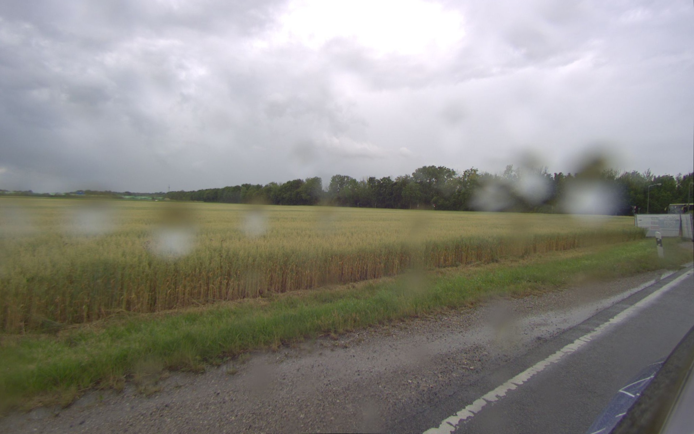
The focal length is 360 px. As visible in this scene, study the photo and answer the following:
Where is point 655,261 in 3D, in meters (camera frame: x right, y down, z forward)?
(9.20, 1.37, 10.54)

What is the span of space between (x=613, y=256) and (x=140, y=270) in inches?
504

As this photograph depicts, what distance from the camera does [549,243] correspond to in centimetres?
1667

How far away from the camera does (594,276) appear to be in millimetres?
8262

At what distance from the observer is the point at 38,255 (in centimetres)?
588

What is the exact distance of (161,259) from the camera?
6381 millimetres

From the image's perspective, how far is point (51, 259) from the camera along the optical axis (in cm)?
594

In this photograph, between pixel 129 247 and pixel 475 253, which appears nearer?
pixel 129 247

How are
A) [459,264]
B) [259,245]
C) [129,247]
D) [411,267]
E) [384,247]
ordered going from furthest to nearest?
[459,264]
[411,267]
[384,247]
[259,245]
[129,247]

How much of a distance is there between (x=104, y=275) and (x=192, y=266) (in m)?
1.37

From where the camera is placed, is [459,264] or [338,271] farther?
[459,264]

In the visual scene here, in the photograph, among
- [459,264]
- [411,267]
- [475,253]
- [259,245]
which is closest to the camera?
[259,245]

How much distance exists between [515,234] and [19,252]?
49.6ft

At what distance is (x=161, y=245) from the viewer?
7.46 m

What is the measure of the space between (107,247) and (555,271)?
9776mm

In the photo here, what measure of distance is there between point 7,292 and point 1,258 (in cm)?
95

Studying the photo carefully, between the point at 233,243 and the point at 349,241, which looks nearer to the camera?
the point at 233,243

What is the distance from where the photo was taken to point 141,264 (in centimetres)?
614

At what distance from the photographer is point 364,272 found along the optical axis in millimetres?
9225

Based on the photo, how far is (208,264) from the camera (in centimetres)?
674

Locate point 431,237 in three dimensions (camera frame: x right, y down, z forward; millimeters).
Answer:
(2827, 741, 11349)

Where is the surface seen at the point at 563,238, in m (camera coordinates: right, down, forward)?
(11.01, 1.21, 17.87)

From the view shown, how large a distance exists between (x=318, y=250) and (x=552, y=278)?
5.14 meters
